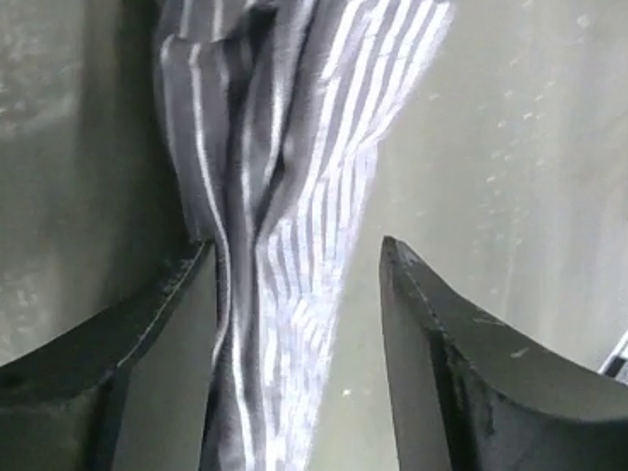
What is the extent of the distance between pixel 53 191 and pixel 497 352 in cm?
10.3

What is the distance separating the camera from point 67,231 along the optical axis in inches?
5.97

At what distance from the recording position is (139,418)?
0.250 ft

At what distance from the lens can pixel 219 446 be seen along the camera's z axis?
0.16m

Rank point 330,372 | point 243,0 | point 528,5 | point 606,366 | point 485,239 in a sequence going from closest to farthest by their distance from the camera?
point 243,0
point 330,372
point 528,5
point 485,239
point 606,366

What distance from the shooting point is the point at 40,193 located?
0.14m

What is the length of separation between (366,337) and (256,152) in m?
0.14

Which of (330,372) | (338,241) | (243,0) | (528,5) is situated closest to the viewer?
(243,0)

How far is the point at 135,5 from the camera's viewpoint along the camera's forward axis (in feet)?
0.49

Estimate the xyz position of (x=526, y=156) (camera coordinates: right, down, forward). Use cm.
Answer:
(11.4, -4.3, 35.8)

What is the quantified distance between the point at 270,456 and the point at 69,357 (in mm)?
98

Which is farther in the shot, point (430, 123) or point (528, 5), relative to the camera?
point (528, 5)

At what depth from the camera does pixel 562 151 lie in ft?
1.31

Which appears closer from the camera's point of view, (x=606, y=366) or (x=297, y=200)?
(x=297, y=200)

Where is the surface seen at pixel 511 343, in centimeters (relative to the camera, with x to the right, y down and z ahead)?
(2.6, 1.4, 9.1)

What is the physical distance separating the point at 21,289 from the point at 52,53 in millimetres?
52

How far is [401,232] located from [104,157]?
146 mm

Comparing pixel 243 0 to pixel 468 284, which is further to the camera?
pixel 468 284

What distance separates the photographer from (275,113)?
0.14m

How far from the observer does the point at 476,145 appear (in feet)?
1.01

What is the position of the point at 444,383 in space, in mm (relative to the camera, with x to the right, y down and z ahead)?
(15, 17, 79)

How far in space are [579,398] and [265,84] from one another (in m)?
0.11

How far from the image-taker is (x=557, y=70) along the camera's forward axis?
363mm
